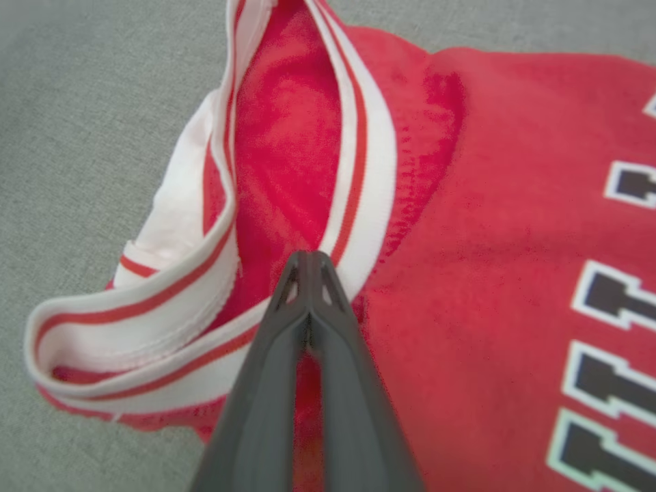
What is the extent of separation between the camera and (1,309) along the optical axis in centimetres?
13.7

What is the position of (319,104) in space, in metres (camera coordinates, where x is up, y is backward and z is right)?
(0.054, -0.126, -0.003)

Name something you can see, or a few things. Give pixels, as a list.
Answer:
- garment (490, 205)

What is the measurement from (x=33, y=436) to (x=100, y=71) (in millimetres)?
183

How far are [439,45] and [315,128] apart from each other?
0.280 feet

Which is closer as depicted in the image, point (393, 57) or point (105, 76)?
point (393, 57)

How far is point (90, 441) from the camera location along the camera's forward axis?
116mm

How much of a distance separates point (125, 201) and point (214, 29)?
0.11m

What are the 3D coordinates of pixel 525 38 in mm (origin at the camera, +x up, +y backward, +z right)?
(98, -157, 93)

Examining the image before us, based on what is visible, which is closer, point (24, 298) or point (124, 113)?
point (24, 298)

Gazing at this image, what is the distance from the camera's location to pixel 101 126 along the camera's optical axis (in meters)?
0.16

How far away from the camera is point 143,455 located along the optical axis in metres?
0.11

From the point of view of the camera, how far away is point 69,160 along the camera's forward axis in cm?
15.7

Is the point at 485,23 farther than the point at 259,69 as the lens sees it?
Yes

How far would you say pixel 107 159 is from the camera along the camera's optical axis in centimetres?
15.4

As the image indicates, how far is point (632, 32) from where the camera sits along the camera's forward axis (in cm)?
15.6

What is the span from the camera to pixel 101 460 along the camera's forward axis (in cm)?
11.4

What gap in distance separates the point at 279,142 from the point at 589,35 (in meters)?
0.16
